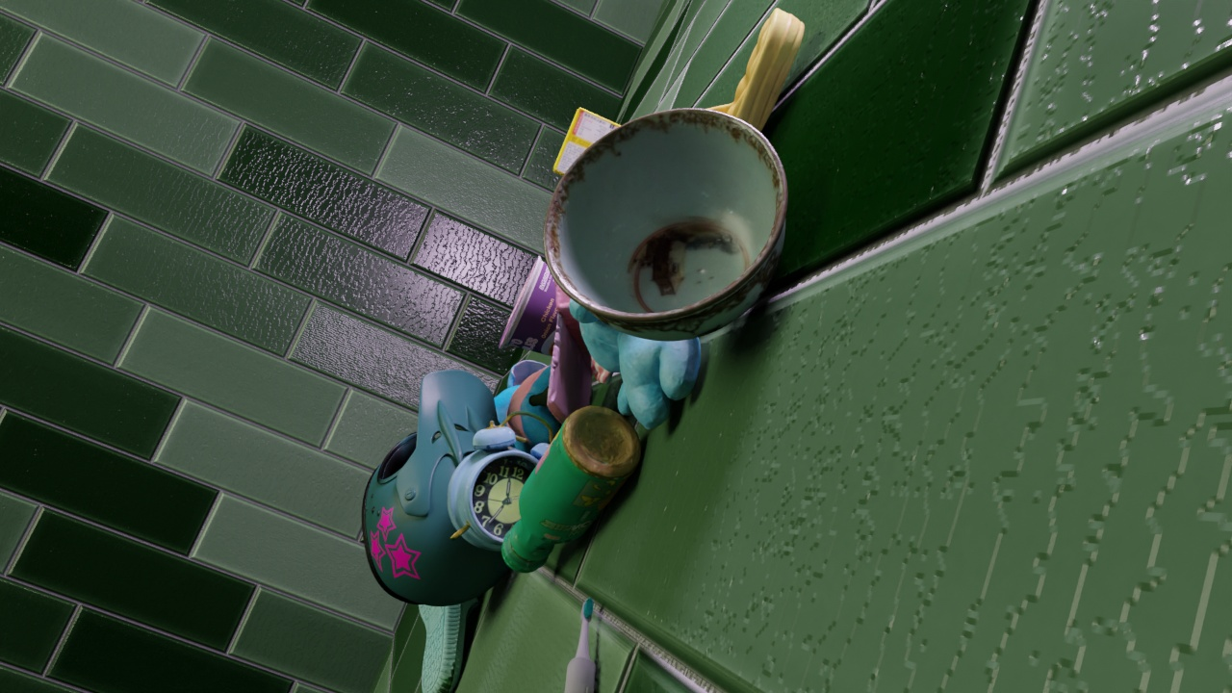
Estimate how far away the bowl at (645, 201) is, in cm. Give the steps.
Endpoints: (544, 225), (785, 225)
Actual size ≈ 16.0 cm
Apparent size = 785 − 544 = 241 px
Focal length ≈ 880 px
Depth = focal length × actual size / apparent size = 880 × 16.0 / 241 = 58.4 cm
